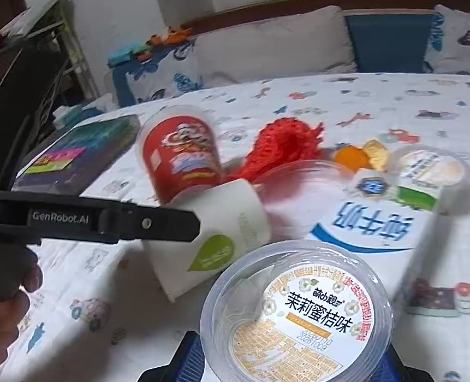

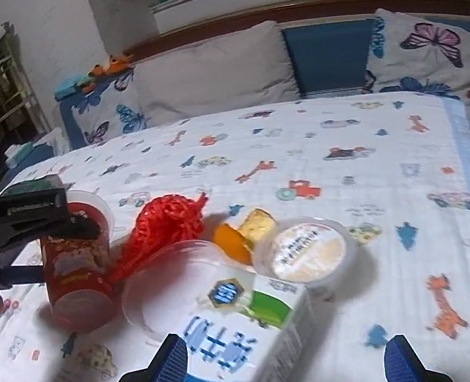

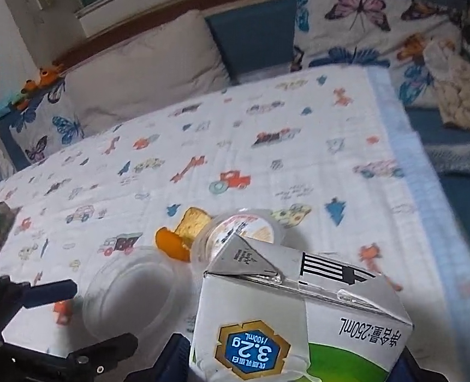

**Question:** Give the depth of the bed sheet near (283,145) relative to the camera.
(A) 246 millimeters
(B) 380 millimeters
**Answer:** (B)

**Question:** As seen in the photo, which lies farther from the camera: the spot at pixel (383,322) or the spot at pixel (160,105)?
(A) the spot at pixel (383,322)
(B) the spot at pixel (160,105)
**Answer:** (B)

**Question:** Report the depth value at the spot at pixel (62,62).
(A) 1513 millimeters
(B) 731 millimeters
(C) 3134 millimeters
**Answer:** (A)

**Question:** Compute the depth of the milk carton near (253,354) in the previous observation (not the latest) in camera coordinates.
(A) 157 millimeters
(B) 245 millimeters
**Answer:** (A)

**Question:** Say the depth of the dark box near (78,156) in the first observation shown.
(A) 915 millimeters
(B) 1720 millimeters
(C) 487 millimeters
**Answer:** (C)

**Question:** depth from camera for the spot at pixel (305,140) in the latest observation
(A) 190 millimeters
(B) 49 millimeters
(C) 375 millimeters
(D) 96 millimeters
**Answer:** (C)

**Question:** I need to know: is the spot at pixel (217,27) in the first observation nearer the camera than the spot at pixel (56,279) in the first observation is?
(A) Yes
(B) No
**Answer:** (B)

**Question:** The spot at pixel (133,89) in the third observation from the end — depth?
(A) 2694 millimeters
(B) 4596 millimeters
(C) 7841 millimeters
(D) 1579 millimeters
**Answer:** (D)

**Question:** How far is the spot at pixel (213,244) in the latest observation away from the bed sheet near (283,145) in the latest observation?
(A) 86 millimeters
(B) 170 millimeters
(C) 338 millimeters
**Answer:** (B)

